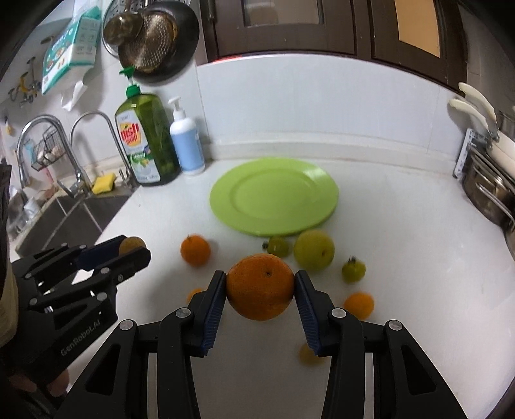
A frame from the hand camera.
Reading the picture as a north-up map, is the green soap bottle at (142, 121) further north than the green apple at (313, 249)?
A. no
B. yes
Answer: B. yes
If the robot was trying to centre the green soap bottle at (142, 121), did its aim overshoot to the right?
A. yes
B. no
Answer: A. yes
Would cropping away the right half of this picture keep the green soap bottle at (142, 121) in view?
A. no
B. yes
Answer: B. yes
